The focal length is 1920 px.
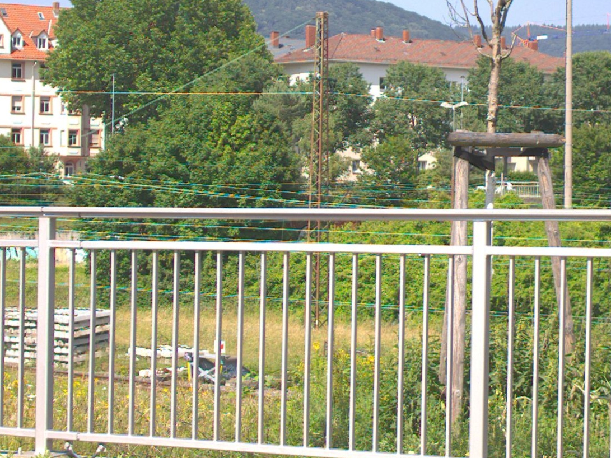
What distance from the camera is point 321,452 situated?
377 inches

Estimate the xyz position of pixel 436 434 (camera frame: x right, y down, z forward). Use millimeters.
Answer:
(753, 1175, 11055)

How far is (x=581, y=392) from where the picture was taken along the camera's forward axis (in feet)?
35.8

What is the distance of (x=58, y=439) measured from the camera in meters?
10.1

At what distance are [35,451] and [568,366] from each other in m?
3.06

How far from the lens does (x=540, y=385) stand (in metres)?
10.8

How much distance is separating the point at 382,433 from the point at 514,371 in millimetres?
823

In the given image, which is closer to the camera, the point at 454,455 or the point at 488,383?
the point at 454,455

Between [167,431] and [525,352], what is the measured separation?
7.22 feet

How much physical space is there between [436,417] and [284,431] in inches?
45.9

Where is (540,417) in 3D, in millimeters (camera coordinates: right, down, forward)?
(1313, 1047, 10716)

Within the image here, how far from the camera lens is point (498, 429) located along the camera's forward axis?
8.98m

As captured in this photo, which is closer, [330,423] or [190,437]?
[190,437]

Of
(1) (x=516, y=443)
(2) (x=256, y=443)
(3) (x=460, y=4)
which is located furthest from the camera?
(3) (x=460, y=4)

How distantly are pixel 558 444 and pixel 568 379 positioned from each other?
81cm

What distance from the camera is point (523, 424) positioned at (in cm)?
1005

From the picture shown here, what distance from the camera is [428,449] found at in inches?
377

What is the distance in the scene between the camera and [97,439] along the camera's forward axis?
10886 mm

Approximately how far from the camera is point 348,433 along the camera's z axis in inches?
390

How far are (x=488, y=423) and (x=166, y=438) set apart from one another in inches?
76.8

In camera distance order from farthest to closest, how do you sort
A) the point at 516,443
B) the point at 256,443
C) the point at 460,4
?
1. the point at 460,4
2. the point at 256,443
3. the point at 516,443

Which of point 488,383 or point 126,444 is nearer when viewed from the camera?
point 126,444

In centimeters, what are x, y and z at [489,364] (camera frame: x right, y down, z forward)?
(106, 78, 1105)
